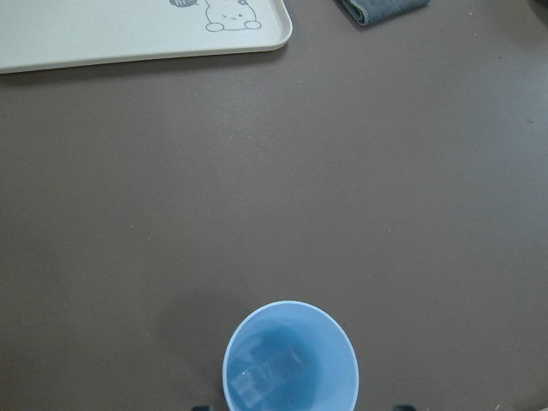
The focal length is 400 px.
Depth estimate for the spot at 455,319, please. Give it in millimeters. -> The spot at 455,319 sits about 342 millimeters away.
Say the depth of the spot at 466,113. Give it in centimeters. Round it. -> The depth is 44 centimeters.
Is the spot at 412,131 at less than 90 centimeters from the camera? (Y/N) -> Y
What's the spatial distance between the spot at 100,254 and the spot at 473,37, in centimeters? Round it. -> Roughly 50 centimeters.
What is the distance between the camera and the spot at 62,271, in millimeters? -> 288 millimeters.
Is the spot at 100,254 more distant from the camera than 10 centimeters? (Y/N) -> Y
